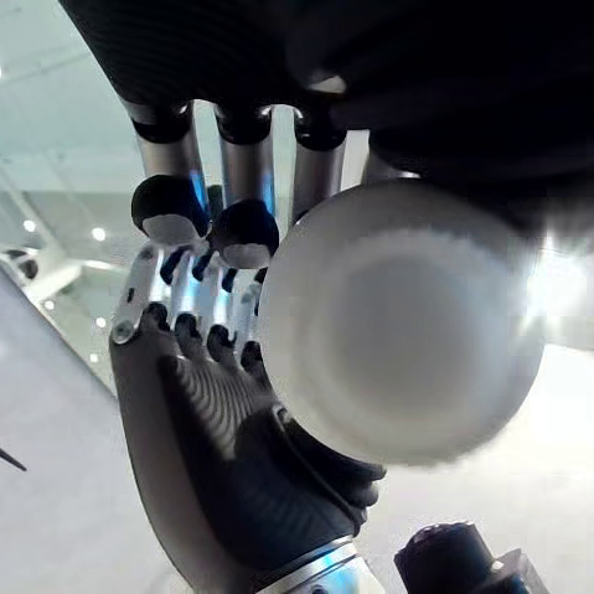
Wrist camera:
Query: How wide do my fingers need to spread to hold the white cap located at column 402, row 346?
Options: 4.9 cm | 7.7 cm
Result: 4.9 cm
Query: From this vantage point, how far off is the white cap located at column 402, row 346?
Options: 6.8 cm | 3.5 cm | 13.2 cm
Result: 6.8 cm
